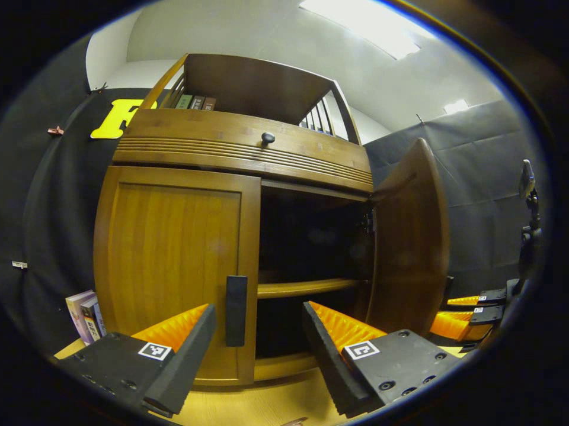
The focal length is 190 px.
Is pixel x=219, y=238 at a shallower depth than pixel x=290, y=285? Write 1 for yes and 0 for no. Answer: 1
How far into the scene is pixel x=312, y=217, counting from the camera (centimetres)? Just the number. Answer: 67.4
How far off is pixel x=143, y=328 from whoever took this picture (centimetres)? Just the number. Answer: 19.3
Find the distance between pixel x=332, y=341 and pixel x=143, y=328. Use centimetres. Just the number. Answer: 31.4
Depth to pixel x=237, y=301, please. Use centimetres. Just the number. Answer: 24.0
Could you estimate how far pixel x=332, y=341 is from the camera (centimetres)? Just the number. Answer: 8.3
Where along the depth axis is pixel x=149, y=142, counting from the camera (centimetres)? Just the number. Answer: 25.4
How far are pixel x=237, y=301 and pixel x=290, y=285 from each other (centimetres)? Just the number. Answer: 14.9
